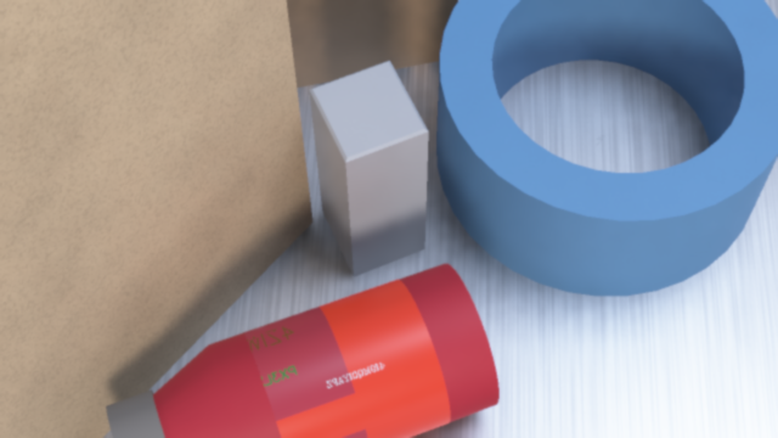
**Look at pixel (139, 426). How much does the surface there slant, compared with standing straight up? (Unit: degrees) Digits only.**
87

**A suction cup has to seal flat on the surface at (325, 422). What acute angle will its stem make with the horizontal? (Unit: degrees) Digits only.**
42

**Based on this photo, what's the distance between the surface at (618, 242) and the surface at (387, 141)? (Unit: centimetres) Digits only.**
7.6

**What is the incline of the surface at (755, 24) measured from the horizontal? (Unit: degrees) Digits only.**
0

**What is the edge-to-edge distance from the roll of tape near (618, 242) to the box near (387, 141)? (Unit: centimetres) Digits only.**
1.4

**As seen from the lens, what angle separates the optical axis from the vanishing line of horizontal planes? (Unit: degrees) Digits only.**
60

